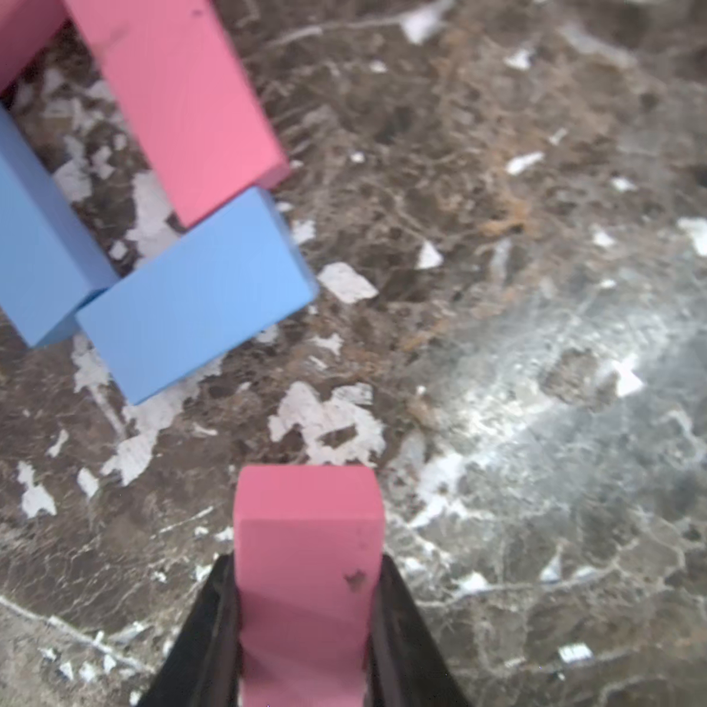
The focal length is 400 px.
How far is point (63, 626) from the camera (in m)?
0.158
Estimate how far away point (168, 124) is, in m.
0.092
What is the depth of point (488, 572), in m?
0.122
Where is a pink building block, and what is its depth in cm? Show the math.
Pixel: (307, 511)
Endpoints: (237, 586), (375, 586)
Size in the image = 375 - 237 = 138 px
Actual size ≈ 2.8 cm
Distance from the camera = focal length · actual size / size in the image = 400 · 2.8 / 138 = 8.1 cm
